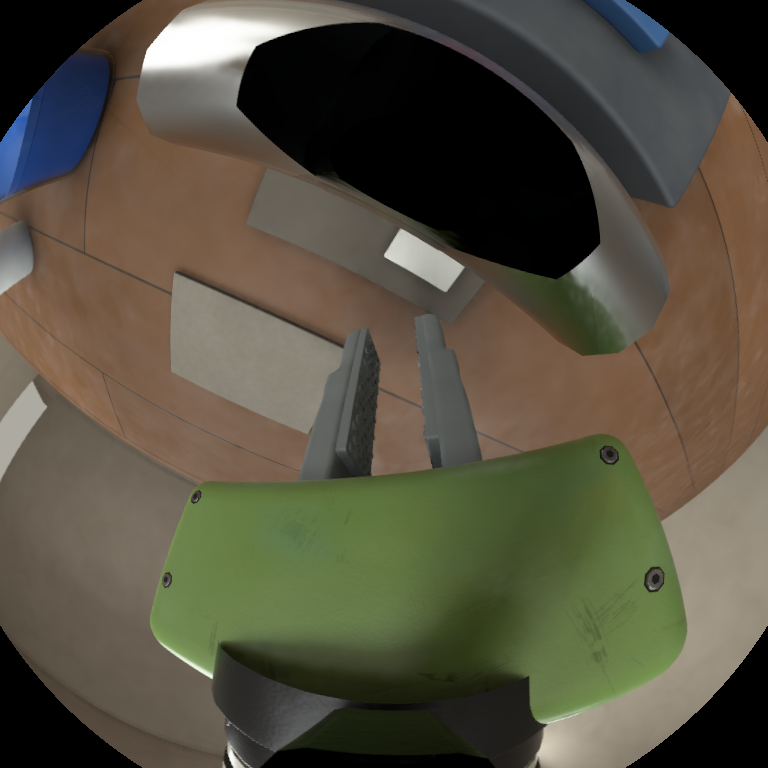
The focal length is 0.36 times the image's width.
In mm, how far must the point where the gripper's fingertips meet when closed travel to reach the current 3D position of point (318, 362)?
55

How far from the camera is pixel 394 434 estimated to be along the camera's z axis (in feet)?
0.696

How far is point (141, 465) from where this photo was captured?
1.822m

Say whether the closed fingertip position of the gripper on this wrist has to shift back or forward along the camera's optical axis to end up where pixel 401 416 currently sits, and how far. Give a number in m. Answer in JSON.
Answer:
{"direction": "forward", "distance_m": 0.055}

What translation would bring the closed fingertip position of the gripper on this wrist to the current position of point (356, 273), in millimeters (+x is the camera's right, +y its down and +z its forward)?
(-20, -23, -18)

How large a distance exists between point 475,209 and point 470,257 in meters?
0.012

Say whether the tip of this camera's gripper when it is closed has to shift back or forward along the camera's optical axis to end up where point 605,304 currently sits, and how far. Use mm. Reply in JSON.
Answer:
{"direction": "back", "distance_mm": 128}

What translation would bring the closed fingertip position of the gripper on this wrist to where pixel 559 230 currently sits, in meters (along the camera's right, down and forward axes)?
(0.014, 0.012, -0.119)

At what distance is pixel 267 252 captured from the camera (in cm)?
12.3

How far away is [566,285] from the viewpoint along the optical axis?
1.5 centimetres

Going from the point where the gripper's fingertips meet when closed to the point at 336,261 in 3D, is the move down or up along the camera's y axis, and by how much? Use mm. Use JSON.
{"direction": "up", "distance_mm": 28}

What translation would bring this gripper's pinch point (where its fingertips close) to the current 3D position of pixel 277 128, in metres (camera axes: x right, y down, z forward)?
(-0.018, 0.004, -0.125)

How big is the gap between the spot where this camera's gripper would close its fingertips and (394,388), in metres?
0.051

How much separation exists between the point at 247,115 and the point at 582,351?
0.042m

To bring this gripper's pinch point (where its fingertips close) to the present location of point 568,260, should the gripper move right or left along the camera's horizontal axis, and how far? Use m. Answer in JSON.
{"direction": "right", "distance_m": 0.016}

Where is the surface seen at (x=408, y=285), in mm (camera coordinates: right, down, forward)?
(12, -48, 128)

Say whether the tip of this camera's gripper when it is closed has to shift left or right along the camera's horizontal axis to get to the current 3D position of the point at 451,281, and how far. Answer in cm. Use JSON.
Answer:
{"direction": "right", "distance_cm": 2.5}

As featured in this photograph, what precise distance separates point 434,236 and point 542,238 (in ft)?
0.060

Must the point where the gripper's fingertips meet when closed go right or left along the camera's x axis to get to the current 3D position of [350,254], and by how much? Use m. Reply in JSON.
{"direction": "left", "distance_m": 0.023}

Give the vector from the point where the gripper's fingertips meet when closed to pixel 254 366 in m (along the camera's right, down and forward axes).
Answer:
(-0.093, 0.019, 0.026)
